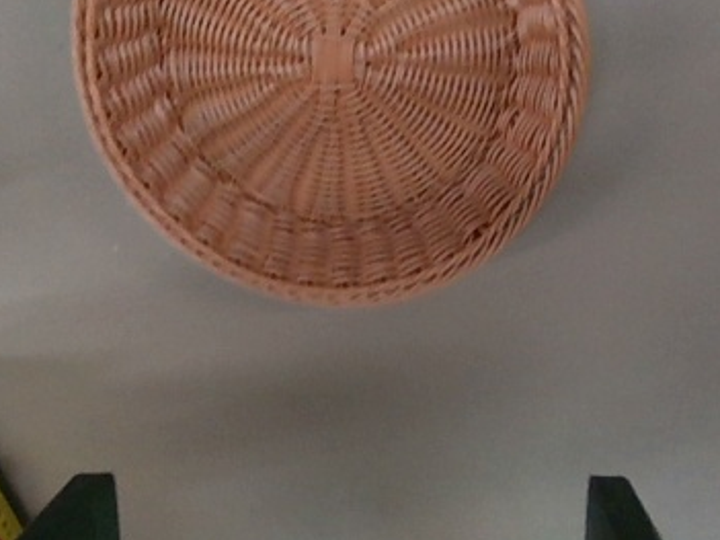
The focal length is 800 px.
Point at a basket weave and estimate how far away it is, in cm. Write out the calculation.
Position in the image: (333, 46)
Edge pixels: (76, 43), (585, 43)
Size in pixels = 585 - 76 = 509 px
Physical size ≈ 28.4 cm
Distance from the camera = focal length * physical size / size in pixels = 800 * 28.4 / 509 = 44.6 cm
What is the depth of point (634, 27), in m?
0.486
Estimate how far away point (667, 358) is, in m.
0.570
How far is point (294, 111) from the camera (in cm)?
50.3
